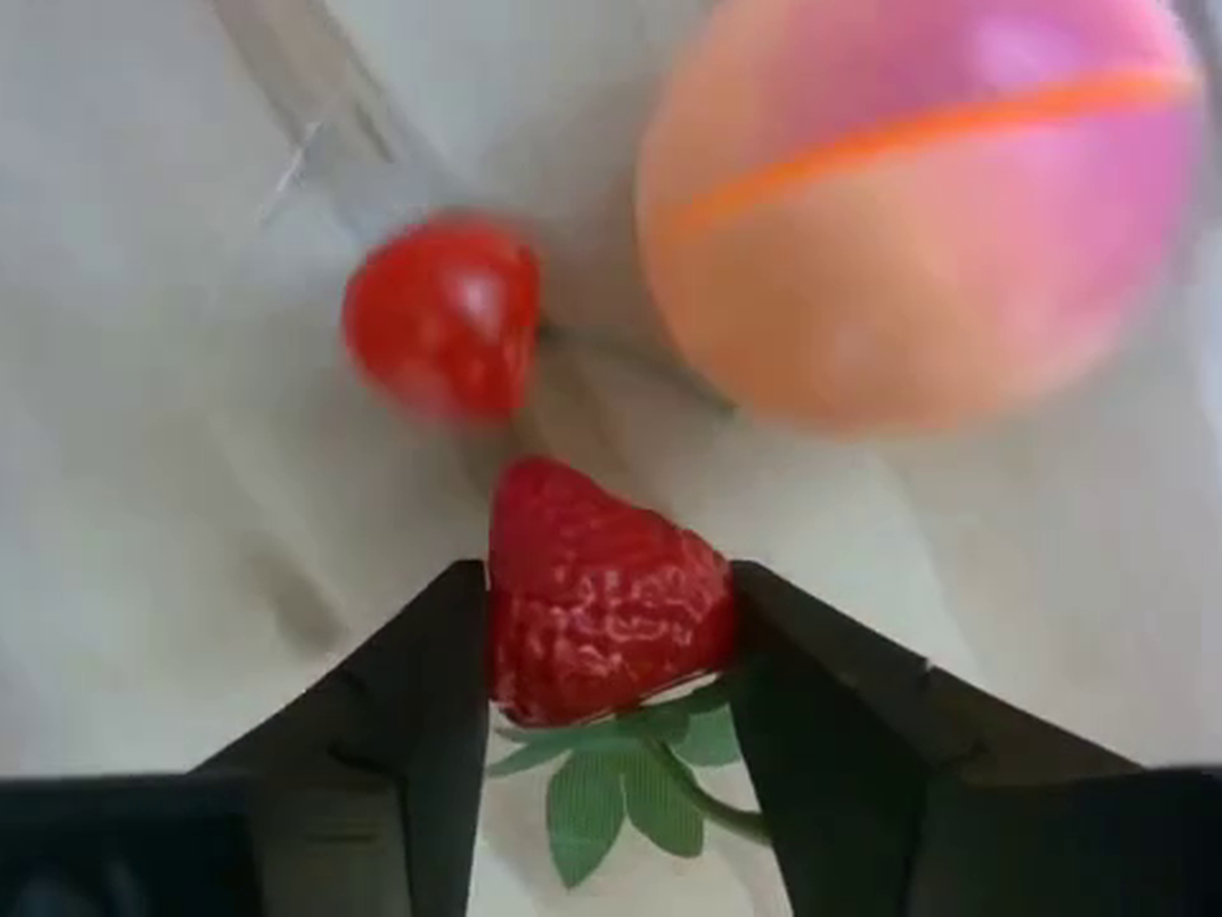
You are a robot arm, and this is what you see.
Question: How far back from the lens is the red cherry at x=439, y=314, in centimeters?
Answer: 10.2

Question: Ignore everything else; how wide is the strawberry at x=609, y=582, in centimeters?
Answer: 2.9

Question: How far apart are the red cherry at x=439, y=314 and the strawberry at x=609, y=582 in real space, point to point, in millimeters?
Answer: 38

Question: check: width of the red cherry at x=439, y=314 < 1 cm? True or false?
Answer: False.

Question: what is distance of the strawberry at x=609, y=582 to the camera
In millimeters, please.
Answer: 98

